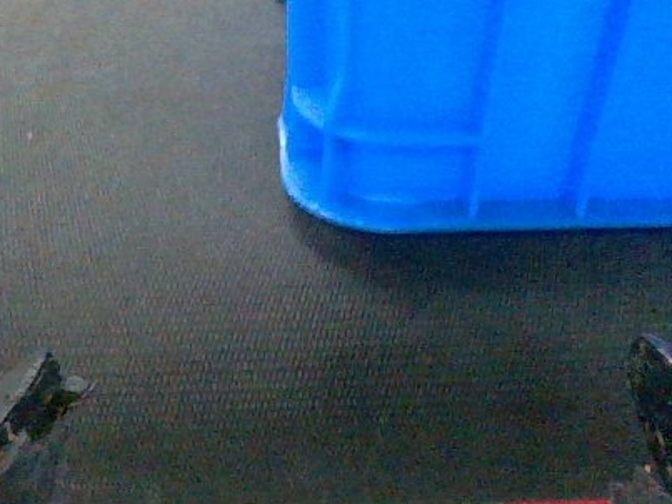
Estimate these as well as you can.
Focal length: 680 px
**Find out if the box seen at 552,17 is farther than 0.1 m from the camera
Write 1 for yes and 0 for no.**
1

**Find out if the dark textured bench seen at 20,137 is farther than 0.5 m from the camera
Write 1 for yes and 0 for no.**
0

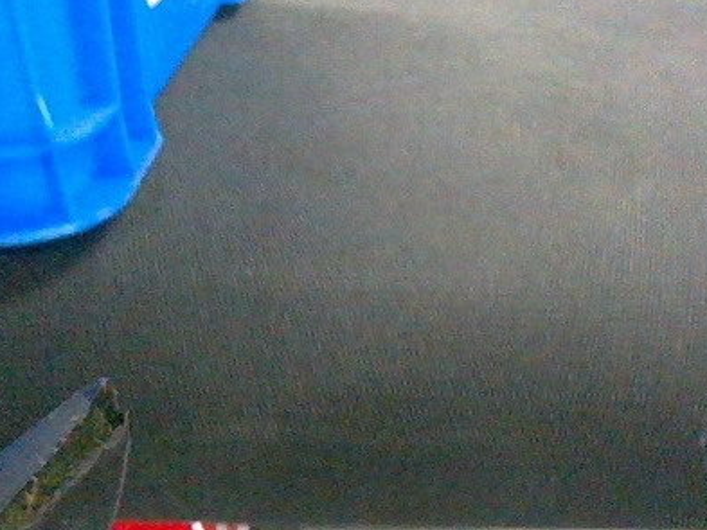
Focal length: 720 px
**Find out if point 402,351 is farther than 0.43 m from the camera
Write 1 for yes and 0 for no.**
0

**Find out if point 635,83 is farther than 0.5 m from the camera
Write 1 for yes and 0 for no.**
0

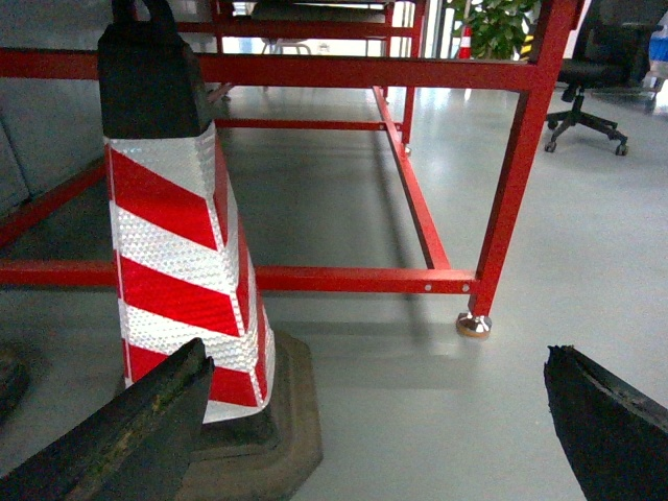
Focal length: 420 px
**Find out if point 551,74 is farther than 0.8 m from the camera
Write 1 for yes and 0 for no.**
0

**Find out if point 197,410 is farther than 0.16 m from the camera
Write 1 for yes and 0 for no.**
0

